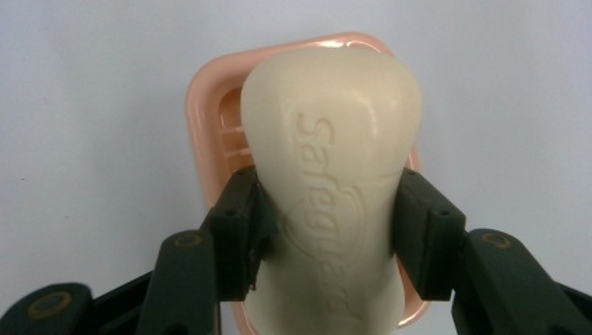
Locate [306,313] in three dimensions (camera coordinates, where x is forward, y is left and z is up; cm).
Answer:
(8.7, -0.3, -4.2)

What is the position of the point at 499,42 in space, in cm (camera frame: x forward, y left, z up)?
(15.4, -10.4, 6.4)

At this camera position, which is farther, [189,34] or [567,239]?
[567,239]

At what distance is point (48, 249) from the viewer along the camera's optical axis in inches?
5.56

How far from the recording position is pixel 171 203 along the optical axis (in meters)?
0.145

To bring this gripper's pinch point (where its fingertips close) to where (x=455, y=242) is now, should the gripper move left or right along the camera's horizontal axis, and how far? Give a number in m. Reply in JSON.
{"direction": "right", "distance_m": 0.029}

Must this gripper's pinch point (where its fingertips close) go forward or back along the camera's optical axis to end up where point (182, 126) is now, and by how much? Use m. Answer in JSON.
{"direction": "forward", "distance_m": 0.029}

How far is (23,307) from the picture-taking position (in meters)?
0.052

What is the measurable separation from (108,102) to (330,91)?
11.3 centimetres

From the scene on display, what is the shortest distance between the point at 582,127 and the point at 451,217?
0.515ft

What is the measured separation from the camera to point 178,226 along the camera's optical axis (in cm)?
14.7

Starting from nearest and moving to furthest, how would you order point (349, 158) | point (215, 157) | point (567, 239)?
1. point (349, 158)
2. point (215, 157)
3. point (567, 239)

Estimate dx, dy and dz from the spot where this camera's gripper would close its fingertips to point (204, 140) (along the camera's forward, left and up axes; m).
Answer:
(0.004, 0.044, 0.017)

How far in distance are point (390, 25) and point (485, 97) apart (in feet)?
0.204

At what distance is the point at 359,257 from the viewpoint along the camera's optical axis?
83 mm

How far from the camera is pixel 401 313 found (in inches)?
3.76

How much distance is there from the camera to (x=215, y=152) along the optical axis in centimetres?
12.0

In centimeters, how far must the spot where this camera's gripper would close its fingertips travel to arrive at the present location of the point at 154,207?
8.3

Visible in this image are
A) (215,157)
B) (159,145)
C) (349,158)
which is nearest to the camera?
(349,158)

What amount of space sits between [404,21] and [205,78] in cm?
10.1

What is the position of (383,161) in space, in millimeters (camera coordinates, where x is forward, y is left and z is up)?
(79, -23, 2)

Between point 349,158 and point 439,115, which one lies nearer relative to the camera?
point 349,158

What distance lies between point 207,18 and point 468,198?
0.522ft

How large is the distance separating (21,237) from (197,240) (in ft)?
0.423

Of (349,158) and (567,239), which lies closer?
(349,158)

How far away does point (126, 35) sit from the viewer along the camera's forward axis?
13.5 centimetres

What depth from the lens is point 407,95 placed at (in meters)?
0.078
